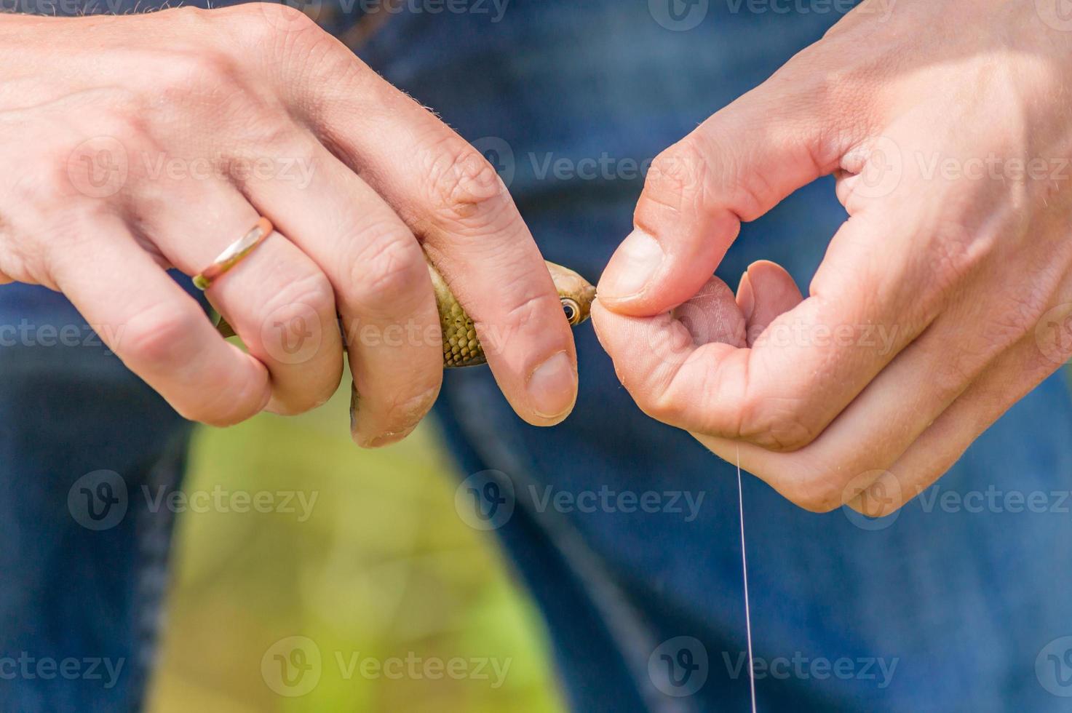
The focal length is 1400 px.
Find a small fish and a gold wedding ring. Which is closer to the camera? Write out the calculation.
Small fish: pixel (466, 329), depth ≈ 30.8 cm
Gold wedding ring: pixel (233, 255), depth ≈ 27.5 cm
Compare the depths: 27.5 < 30.8
Answer: gold wedding ring
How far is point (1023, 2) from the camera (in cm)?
31.3
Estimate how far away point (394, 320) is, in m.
0.291
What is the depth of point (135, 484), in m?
0.402
